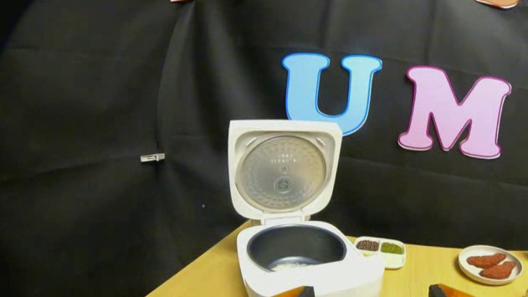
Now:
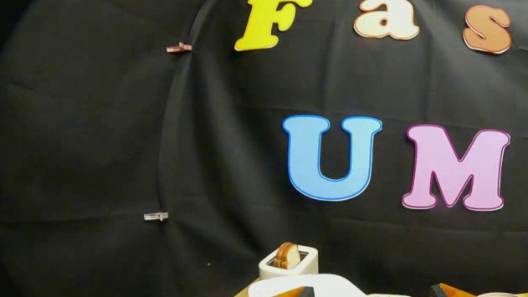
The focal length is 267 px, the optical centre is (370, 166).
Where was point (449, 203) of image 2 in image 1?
[445, 147]
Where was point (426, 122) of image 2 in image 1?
[427, 64]
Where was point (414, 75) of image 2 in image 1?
[418, 21]
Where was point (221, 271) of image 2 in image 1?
[214, 213]
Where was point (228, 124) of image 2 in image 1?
[228, 64]
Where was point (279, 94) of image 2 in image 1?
[280, 35]
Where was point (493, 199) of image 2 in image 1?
[490, 147]
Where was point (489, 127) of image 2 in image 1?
[490, 75]
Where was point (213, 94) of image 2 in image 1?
[215, 36]
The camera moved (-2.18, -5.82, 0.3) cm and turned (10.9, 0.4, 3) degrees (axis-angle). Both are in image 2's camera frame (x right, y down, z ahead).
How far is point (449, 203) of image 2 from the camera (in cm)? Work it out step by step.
In image 1: (445, 147)
Lens distortion: too large to triangulate
Estimated depth ~ 85.1 cm
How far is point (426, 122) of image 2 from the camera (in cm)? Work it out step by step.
In image 1: (427, 64)
Lens distortion: too large to triangulate
Estimated depth ~ 86.4 cm
